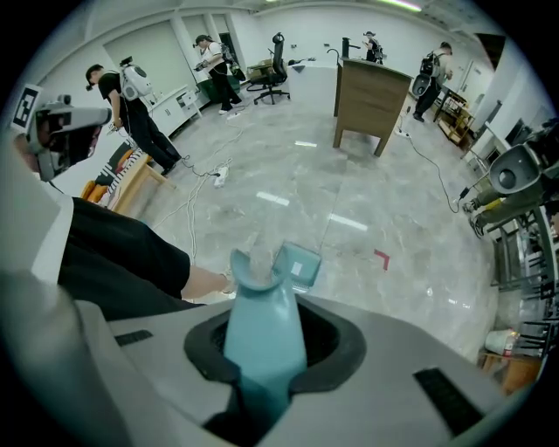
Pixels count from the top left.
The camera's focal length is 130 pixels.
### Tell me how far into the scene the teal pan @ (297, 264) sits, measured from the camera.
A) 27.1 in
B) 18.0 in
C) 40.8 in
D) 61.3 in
A) 27.1 in

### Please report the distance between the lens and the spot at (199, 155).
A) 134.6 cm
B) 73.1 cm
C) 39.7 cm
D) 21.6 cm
A) 134.6 cm

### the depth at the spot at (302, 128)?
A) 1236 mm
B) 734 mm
A) 1236 mm

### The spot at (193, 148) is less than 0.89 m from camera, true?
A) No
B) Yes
A) No

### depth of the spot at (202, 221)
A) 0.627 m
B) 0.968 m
B) 0.968 m

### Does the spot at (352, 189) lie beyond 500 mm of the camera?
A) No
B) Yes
B) Yes

